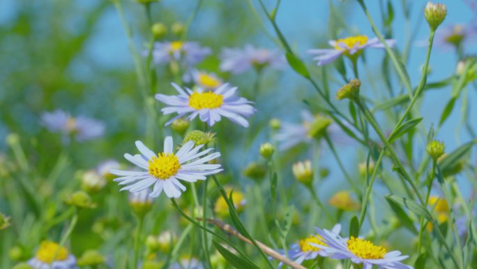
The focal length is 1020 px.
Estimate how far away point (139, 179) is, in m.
0.304
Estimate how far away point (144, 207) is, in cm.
38.2
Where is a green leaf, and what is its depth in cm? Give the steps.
Position in the image: (411, 206)
Opposite edges: (387, 195), (432, 216)
Size in pixels = sqrt((432 - 387)**2 + (216 - 195)**2) = 50 px
Real size ~ 1.5 cm
Distance = focal length * real size / size in pixels = 1020 * 1.5 / 50 = 30.6 cm
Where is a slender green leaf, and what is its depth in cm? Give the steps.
Position in the image: (404, 129)
Opposite edges: (388, 140), (421, 117)
Size in pixels = sqrt((421 - 388)**2 + (140 - 117)**2) = 40 px
Real size ~ 1.2 cm
Distance = focal length * real size / size in pixels = 1020 * 1.2 / 40 = 30.6 cm
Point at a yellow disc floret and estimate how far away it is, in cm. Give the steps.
Position in the image: (365, 249)
Opposite edges: (347, 242), (385, 254)
Size in pixels = sqrt((385 - 347)**2 + (254 - 242)**2) = 40 px
Real size ~ 1.1 cm
Distance = focal length * real size / size in pixels = 1020 * 1.1 / 40 = 28.1 cm
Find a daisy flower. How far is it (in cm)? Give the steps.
Position in the image: (167, 168)
Opposite edges: (115, 179), (220, 154)
Size in pixels = sqrt((220 - 115)**2 + (179 - 154)**2) = 108 px
Real size ~ 3.2 cm
Distance = focal length * real size / size in pixels = 1020 * 3.2 / 108 = 30.2 cm
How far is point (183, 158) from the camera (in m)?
0.305
